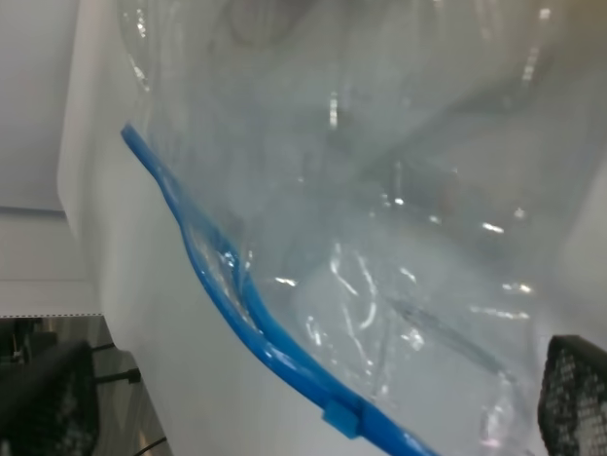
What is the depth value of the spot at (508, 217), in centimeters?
18.0 centimeters
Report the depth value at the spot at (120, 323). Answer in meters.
0.510 meters
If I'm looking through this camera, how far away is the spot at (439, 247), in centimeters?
20.5 centimeters
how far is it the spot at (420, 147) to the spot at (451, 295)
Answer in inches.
2.1 inches
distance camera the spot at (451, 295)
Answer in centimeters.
19.7 centimeters
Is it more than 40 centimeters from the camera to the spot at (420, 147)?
no
